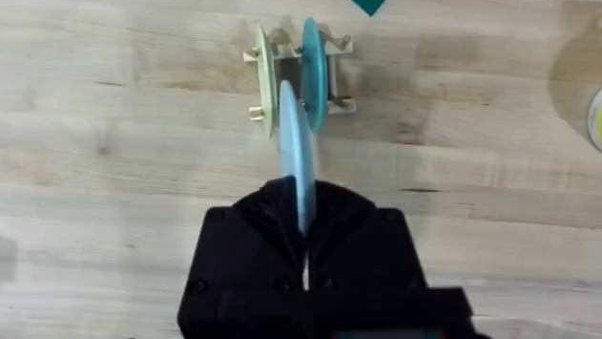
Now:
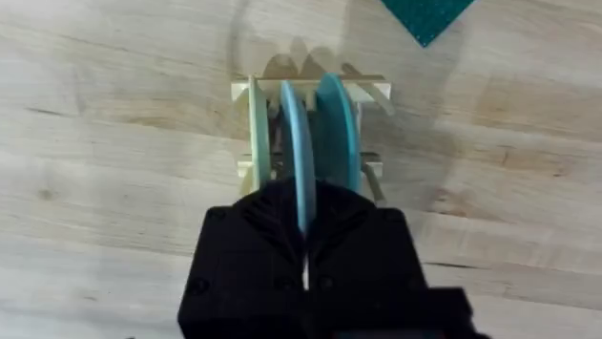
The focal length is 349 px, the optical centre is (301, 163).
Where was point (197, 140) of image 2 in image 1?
[218, 97]
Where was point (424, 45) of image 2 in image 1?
[370, 15]
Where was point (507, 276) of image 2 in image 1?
[469, 197]
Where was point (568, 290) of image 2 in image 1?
[522, 207]
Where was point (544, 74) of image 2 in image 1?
[458, 28]
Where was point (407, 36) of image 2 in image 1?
[359, 10]
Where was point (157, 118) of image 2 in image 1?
[190, 83]
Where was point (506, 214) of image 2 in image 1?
[455, 140]
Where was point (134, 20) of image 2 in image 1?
[176, 14]
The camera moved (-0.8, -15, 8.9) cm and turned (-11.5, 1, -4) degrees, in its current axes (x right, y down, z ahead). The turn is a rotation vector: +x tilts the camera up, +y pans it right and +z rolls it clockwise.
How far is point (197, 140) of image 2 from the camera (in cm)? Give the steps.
Same point in image 1: (218, 97)
Lens distortion: small
Without the rotation = (218, 97) rotated by (11.5, -1, 4) degrees = (214, 14)
Parallax in y = 14 - 140 = -126 px
Pixels from centre = 14 - 163 = -149 px
Depth = (focal length · move down - pixels from centre · move ahead) / parallax = (349 · (-15) - (-149) · 8.9) / (-126) = (-5235 - (-1326.1)) / (-126) = -3908.9 / (-126) = 31.0 cm
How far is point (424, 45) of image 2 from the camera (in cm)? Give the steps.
Same point in image 1: (370, 15)
Lens distortion: small
Without the rotation = (370, 15) rotated by (11.5, -1, 4) degrees = (385, -70)
Parallax in y = -70 - 45 = -115 px
Pixels from centre = -70 - 163 = -233 px
Depth = (focal length · move down - pixels from centre · move ahead) / parallax = (349 · (-15) - (-233) · 8.9) / (-115) = (-5235 - (-2073.7)) / (-115) = -3161.3 / (-115) = 27.5 cm
